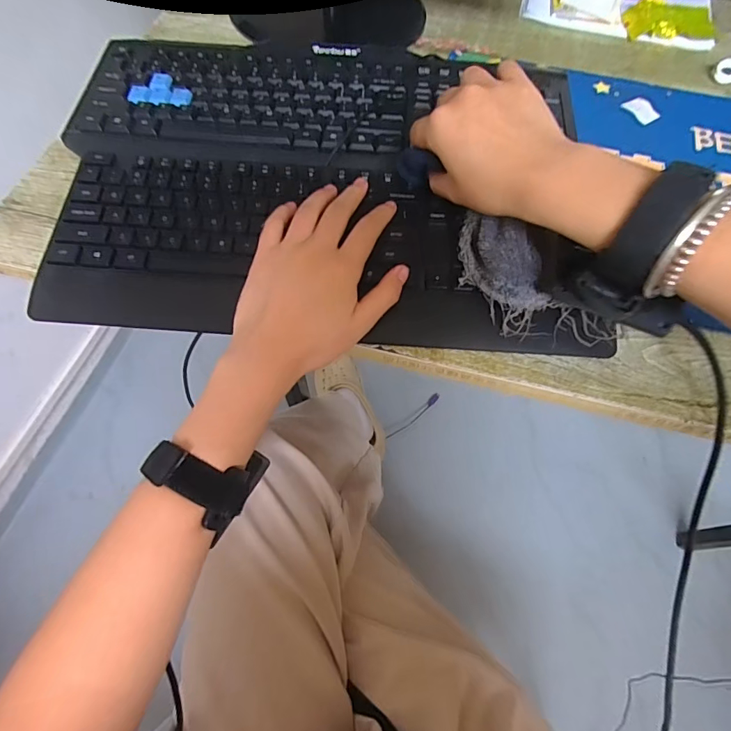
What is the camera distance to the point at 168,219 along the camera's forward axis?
34.1 cm

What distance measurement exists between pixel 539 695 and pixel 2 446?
1.130 m

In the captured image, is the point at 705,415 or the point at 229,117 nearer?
the point at 705,415

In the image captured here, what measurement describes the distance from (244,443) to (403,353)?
12.4 centimetres

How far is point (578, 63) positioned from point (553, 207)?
1.198 feet

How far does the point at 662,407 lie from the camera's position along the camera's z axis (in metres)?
0.303

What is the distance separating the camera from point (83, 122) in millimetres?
392

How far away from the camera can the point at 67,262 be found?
1.059ft

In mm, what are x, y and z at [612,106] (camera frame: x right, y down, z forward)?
(249, -261, 451)

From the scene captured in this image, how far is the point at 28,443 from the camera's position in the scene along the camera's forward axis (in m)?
0.943

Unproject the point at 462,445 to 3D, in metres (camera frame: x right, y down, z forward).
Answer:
(0.221, 0.181, 1.020)

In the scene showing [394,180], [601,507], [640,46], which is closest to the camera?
[394,180]

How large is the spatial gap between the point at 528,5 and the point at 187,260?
20.38 inches

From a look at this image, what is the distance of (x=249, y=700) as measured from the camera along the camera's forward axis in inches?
14.29

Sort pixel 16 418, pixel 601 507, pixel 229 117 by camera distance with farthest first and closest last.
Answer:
pixel 601 507 → pixel 16 418 → pixel 229 117

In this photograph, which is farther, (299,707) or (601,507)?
(601,507)

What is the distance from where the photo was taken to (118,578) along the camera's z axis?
0.726ft

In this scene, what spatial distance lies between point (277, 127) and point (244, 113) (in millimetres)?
35

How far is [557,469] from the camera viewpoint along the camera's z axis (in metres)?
1.038

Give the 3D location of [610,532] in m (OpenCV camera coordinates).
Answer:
(0.545, 0.370, 0.997)

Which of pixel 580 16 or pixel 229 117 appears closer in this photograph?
pixel 229 117

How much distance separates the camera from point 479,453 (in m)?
1.007

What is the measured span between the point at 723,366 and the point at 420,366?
21.5cm
